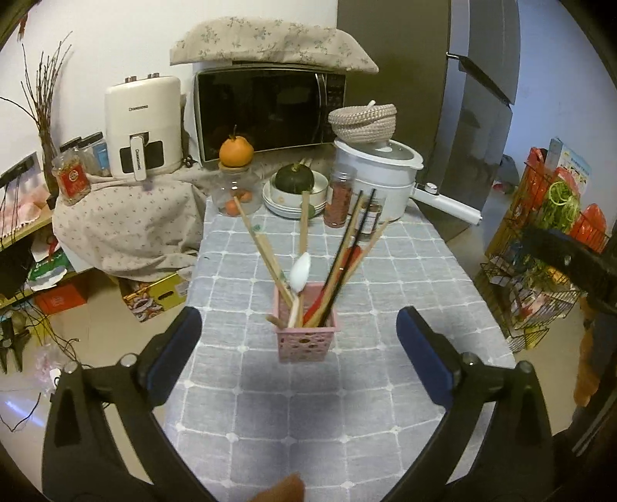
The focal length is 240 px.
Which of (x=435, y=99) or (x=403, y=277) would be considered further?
(x=435, y=99)

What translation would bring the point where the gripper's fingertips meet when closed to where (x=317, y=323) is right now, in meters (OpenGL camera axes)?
(0.025, -0.067, -0.157)

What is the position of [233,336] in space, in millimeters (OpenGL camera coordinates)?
(-100, -144, -338)

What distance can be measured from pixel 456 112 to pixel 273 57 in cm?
52.2

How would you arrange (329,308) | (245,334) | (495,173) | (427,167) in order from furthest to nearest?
(495,173), (427,167), (245,334), (329,308)

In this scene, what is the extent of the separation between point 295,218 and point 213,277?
0.820ft

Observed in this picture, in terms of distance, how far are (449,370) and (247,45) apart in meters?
0.638

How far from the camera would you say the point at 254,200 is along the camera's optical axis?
1.985 ft

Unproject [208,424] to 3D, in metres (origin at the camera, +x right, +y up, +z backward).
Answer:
(-0.116, -0.234, -0.223)

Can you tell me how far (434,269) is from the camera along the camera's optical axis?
467mm

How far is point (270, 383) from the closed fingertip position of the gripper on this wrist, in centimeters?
22.2

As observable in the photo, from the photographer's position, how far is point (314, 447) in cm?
21.2

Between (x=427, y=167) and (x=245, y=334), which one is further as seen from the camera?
(x=427, y=167)

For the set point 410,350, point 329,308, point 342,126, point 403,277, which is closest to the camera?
point 410,350

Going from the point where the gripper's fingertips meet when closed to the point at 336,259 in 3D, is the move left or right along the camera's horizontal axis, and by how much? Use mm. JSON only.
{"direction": "right", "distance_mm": 47}

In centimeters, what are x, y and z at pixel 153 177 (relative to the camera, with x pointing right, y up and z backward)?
(-39.6, 17.9, -54.2)

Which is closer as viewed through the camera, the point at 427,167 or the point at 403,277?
the point at 403,277

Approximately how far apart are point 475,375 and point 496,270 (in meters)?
0.745

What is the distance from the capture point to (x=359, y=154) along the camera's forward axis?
48.8 centimetres

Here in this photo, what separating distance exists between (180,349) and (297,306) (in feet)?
0.729

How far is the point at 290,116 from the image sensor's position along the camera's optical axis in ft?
1.967

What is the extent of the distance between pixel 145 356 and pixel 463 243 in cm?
139.3

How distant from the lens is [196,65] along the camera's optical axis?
445 millimetres

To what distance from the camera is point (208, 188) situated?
629mm

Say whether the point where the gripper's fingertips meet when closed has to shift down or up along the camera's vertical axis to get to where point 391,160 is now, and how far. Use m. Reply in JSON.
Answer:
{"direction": "up", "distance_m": 0.219}

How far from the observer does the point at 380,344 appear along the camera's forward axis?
33.6 cm

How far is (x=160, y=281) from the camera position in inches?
24.67
